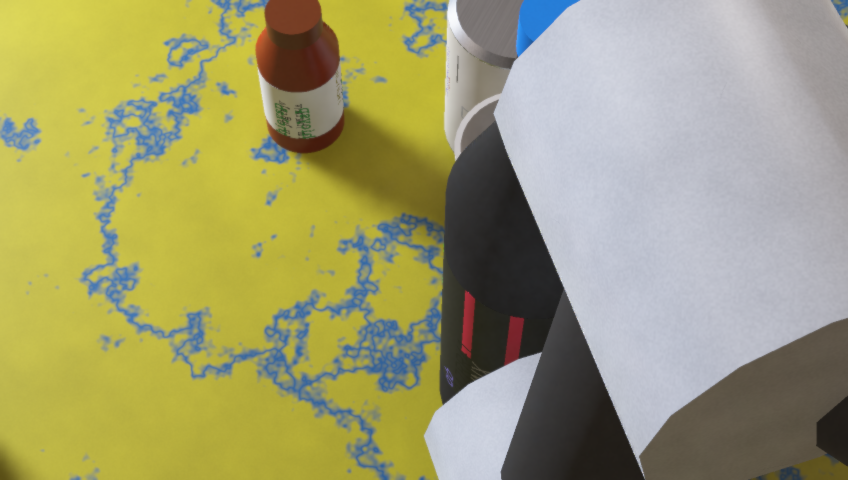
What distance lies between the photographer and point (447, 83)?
770 mm

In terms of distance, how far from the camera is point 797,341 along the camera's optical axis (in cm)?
27.2

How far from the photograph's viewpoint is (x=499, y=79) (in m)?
0.72

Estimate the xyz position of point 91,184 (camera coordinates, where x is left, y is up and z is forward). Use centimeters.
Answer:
(18.9, 3.2, 80.0)

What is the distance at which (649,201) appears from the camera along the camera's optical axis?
0.29 meters

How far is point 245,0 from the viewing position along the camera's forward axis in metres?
0.87

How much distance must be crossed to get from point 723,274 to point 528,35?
20.9 centimetres

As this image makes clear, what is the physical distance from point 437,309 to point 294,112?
5.30 inches

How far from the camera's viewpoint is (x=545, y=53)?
0.32 m

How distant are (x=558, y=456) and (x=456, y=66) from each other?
373mm

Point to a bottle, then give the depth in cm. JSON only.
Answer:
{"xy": [300, 76], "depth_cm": 75.1}

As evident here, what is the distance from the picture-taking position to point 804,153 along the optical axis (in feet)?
0.95

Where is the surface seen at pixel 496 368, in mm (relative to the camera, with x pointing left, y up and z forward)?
(-33, -58, 638)

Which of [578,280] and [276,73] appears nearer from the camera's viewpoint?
[578,280]

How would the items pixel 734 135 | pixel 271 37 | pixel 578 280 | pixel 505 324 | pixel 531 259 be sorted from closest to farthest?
pixel 734 135 < pixel 578 280 < pixel 531 259 < pixel 505 324 < pixel 271 37

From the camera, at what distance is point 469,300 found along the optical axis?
600 mm

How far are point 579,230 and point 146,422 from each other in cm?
46.2

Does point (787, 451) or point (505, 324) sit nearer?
point (787, 451)
